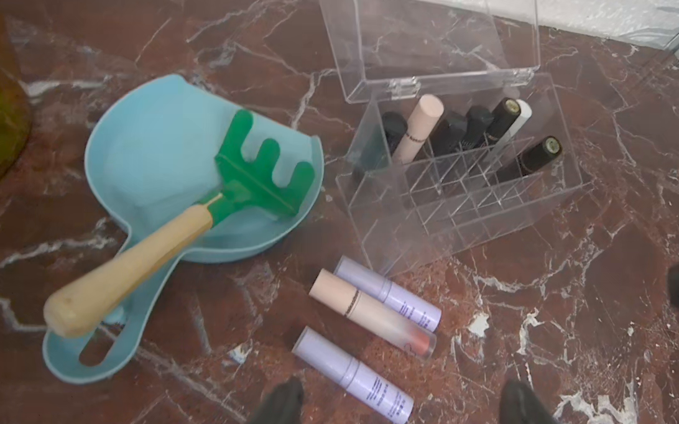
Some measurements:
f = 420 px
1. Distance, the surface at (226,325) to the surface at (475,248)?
approximately 8.0 inches
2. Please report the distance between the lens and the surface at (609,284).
approximately 14.7 inches
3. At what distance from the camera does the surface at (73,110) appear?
approximately 12.5 inches
